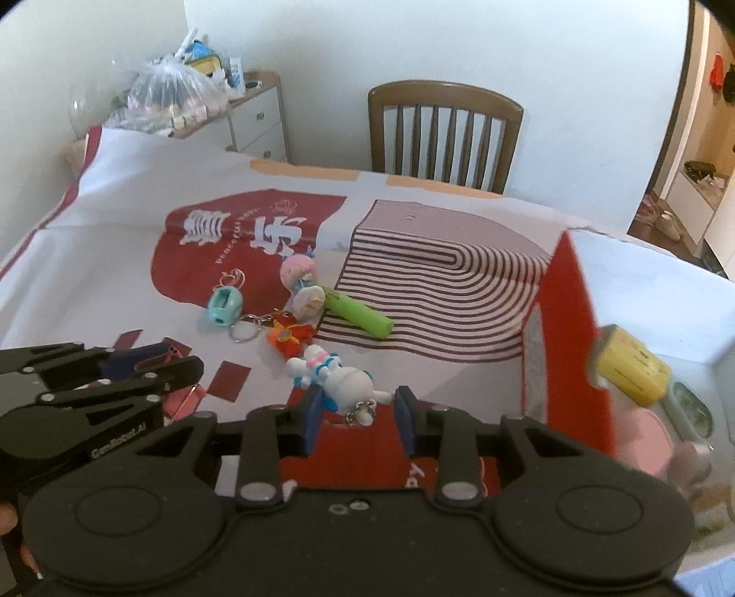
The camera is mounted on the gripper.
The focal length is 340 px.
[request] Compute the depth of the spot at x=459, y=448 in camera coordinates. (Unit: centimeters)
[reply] about 7.4 centimeters
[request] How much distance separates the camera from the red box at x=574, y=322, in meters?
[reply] about 0.169 meters
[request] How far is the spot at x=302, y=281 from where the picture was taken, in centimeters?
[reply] about 28.7 centimeters
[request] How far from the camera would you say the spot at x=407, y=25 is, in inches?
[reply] about 28.2 inches
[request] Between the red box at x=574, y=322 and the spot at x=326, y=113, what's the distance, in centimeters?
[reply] about 109.8 centimeters
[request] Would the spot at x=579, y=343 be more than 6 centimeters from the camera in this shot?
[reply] yes
